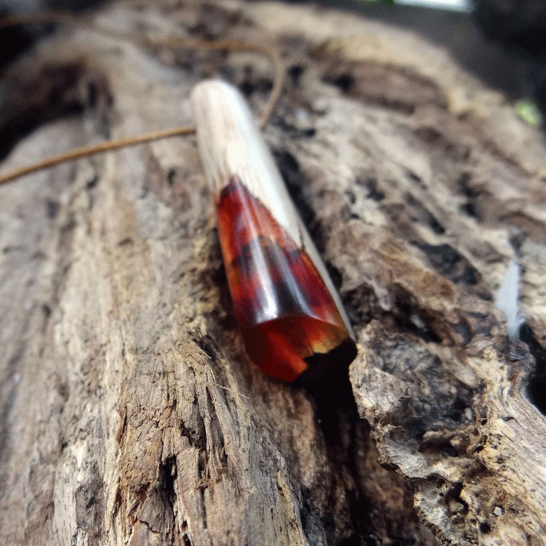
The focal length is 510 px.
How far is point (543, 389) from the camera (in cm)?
6.1
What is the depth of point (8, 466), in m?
0.069
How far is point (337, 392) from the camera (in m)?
0.068
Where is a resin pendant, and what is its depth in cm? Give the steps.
Pixel: (267, 247)
Edges: (206, 82), (315, 376)
Apparent span = √((315 - 206)² + (376 - 82)²) = 314 px
True span ≈ 4.0 cm
Distance = focal length · true span / apparent span = 510 · 4.0 / 314 = 6.5 cm
